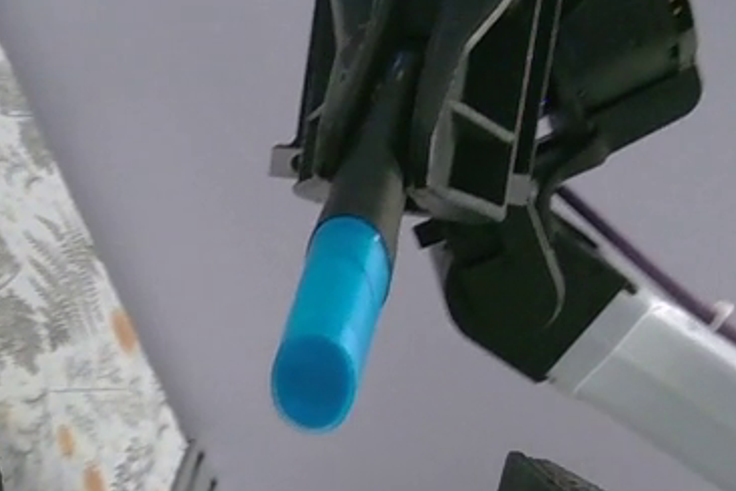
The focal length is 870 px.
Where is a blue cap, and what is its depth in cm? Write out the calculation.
Pixel: (340, 288)
Opposite edges: (300, 428), (363, 220)
Size in the image = √((363 - 300)² + (428 - 220)²) = 217 px
Physical size ≈ 4.1 cm
Depth = focal length × physical size / size in the image = 870 × 4.1 / 217 = 16.4 cm
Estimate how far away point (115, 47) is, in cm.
68.0
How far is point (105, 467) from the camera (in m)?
0.605
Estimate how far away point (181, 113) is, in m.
0.696
